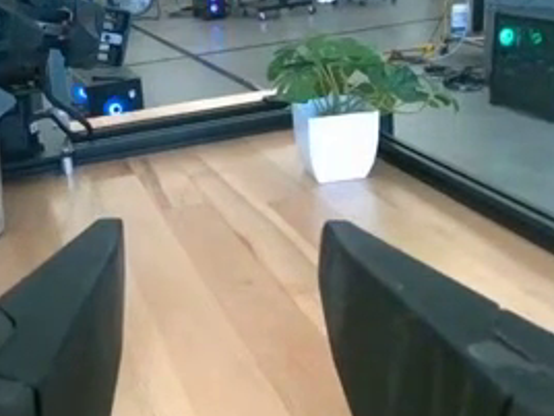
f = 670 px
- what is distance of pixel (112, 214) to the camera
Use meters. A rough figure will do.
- 0.61 m.
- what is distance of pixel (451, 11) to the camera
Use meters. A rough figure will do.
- 4.24 m.
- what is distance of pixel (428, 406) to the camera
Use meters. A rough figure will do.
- 0.08 m.
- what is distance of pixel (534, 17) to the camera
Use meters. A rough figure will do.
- 3.37 m.
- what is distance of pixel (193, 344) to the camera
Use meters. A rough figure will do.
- 0.42 m.
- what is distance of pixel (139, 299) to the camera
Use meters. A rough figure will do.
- 0.47 m.
